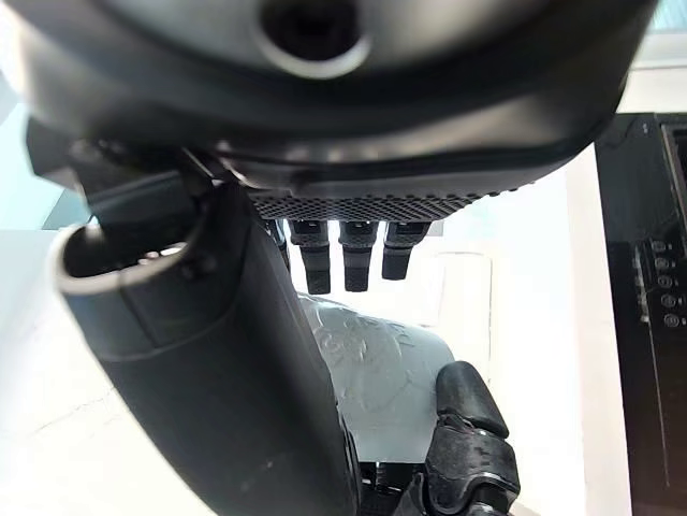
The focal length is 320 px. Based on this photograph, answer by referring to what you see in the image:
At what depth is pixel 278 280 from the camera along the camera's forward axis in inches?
2.24

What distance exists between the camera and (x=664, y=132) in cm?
43.9

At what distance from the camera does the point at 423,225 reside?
0.352 ft

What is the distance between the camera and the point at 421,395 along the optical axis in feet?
0.350

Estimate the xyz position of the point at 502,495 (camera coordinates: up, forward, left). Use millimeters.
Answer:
(-61, 87, -43)

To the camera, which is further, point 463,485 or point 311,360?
point 463,485

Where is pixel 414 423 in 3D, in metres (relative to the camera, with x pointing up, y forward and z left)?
(-0.048, 0.103, -0.023)

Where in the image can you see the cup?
[376,367]

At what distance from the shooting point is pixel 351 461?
85mm

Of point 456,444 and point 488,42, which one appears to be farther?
point 456,444

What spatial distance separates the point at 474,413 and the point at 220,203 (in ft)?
0.311

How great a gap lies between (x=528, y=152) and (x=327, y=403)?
2.36 inches

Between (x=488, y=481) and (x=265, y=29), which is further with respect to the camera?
(x=488, y=481)

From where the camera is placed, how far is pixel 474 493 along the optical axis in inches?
3.43

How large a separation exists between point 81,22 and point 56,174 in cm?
1.9

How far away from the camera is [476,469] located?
0.089 meters

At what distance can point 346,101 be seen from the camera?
41 mm

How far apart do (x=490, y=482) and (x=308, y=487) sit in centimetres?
5.2
